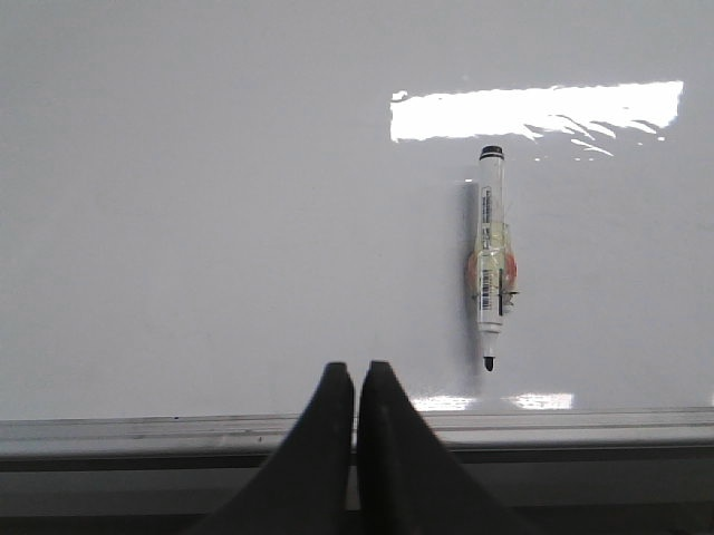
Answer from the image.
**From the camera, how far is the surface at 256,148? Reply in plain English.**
The distance from the camera to the surface at 256,148 is 37.2 cm.

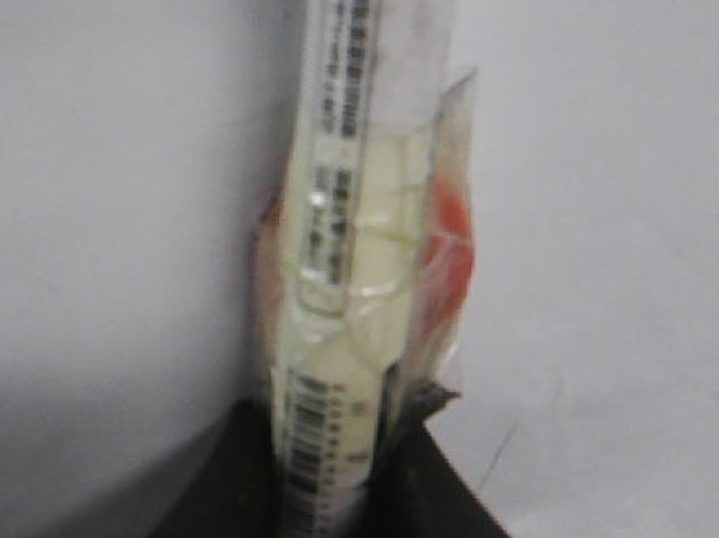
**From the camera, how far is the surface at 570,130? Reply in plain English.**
The distance from the camera to the surface at 570,130 is 11.5 cm.

